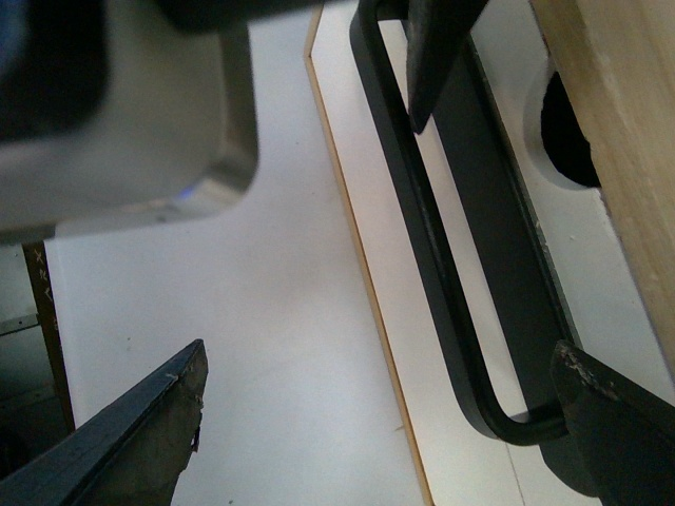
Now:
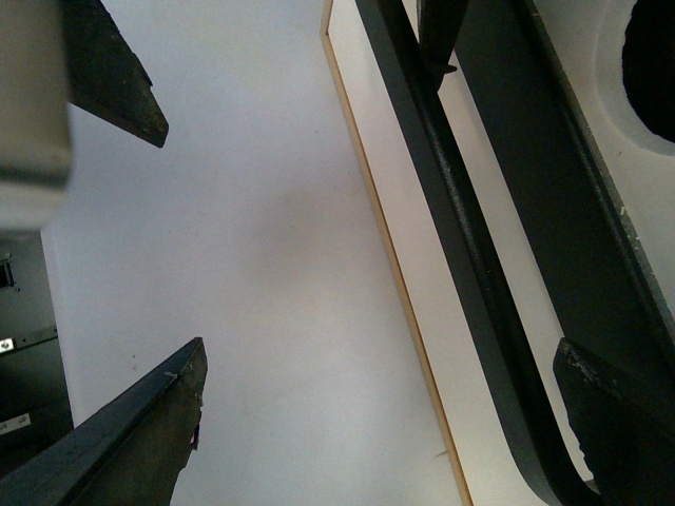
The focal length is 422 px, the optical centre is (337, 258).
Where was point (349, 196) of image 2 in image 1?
[325, 202]
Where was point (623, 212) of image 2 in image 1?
[538, 225]
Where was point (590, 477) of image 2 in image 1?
[510, 409]
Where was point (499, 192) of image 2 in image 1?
[454, 206]
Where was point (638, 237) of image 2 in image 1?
[546, 243]
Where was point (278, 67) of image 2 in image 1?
[265, 83]
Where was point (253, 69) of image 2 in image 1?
hidden
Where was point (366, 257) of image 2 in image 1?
[338, 256]
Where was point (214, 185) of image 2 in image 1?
hidden
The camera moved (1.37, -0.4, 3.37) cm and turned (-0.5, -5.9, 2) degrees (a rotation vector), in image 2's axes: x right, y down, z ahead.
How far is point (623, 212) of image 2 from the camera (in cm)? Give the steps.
In image 1: (538, 225)
Lens distortion: small
Without the rotation = (538, 225) rotated by (0.5, 5.9, -2) degrees = (593, 211)
Parallax in x = 593 - 623 = -30 px
Pixels from centre = 593 - 337 = 256 px
Depth = (focal length * move right - pixels from centre * move ahead) / parallax = (422 * 1.37 - 256 * 3.37) / (-30) = (578.14 - 862.72) / (-30) = -284.58 / (-30) = 9.5 cm
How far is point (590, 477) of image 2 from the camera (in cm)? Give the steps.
In image 1: (510, 409)
Lens distortion: small
Without the rotation = (510, 409) rotated by (0.5, 5.9, -2) degrees = (568, 405)
Parallax in y = 405 - 477 = -72 px
Pixels from centre = 405 - 258 = 147 px
Depth = (focal length * move down - pixels from centre * move ahead) / parallax = (422 * (-0.4) - 147 * 3.37) / (-72) = (-168.8 - 495.39) / (-72) = -664.19 / (-72) = 9.2 cm
